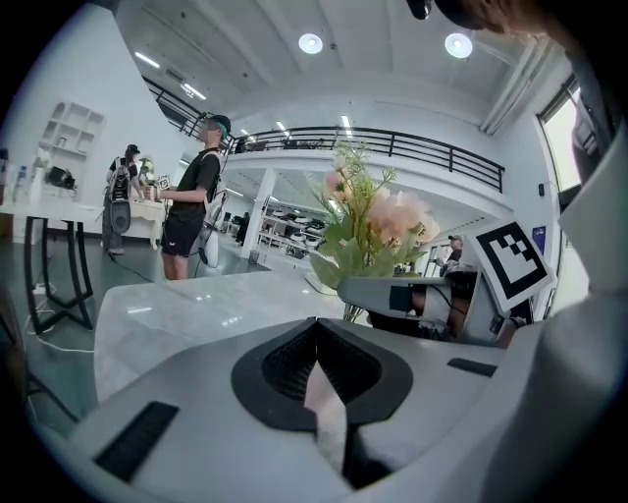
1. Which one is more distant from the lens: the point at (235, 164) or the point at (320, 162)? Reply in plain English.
When the point at (235, 164) and the point at (320, 162) are compared by camera distance, the farther is the point at (235, 164).
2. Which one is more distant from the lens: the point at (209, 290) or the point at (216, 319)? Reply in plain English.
When the point at (209, 290) and the point at (216, 319) are compared by camera distance, the farther is the point at (209, 290).
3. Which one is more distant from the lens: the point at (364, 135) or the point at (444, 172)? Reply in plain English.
When the point at (364, 135) and the point at (444, 172) are compared by camera distance, the farther is the point at (364, 135).
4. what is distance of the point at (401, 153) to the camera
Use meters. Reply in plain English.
The camera depth at the point at (401, 153) is 2.51 m.
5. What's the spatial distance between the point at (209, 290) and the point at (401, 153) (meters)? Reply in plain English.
A string stretched from the point at (209, 290) to the point at (401, 153) would measure 3.66 m.
